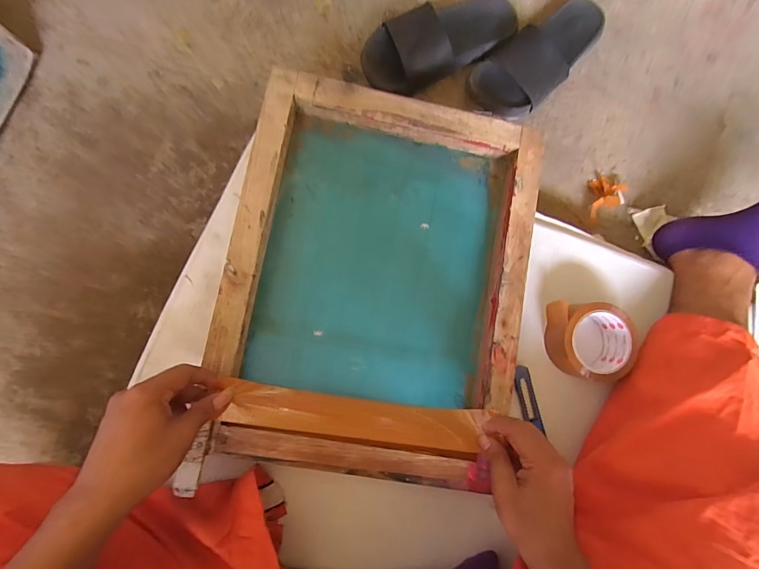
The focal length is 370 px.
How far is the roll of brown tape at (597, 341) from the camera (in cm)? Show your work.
Edge pixels: (544, 341), (638, 341)
Real size ≈ 12.7 cm
Size in the image = 638 - 544 = 94 px
Distance from the camera = focal length × real size / size in the image = 370 × 12.7 / 94 = 50.0 cm
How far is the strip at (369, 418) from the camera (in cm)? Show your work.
Edge pixels: (232, 400), (479, 435)
Real size ≈ 29.4 cm
Size in the image = √((479 - 232)² + (435 - 400)²) = 249 px
Distance from the camera = focal length × real size / size in the image = 370 × 29.4 / 249 = 43.7 cm
